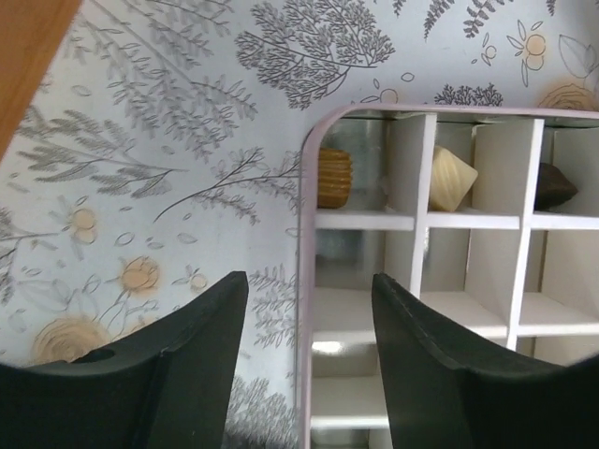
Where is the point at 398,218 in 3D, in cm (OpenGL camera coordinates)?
(3.9, 0.2, -15.9)

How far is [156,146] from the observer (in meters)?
0.199

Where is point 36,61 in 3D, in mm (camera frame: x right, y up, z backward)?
(-115, 72, -181)

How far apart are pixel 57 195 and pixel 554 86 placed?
259mm

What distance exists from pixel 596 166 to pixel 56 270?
26.4 cm

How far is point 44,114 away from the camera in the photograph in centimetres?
19.4

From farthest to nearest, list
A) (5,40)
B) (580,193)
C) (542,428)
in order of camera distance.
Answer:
(580,193) → (5,40) → (542,428)

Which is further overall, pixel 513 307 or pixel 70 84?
pixel 70 84

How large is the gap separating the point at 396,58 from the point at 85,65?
149 millimetres

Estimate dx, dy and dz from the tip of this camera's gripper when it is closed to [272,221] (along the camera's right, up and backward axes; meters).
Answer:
(-0.017, 0.022, -0.058)

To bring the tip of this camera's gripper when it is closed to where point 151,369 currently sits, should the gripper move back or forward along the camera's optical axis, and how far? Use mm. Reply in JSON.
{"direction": "back", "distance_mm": 85}

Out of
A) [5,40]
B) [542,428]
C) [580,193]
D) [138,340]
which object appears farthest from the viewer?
[580,193]

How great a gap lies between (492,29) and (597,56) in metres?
0.060

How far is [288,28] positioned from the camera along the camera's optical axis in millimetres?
194

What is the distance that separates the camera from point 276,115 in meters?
0.199

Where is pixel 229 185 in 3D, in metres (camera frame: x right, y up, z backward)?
(-0.035, 0.019, -0.204)

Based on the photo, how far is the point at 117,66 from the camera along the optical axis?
0.192 m

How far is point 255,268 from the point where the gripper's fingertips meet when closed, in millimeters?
67

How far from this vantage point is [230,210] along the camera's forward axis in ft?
0.674

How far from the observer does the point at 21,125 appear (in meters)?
0.194

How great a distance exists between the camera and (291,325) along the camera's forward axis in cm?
21.7

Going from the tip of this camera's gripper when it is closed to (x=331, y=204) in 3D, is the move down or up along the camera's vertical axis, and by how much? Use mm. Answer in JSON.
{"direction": "up", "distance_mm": 30}

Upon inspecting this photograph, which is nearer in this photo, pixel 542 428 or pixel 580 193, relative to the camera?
pixel 542 428

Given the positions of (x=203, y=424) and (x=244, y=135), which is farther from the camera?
(x=244, y=135)

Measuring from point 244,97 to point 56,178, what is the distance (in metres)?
0.099

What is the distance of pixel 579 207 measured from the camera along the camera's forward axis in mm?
183
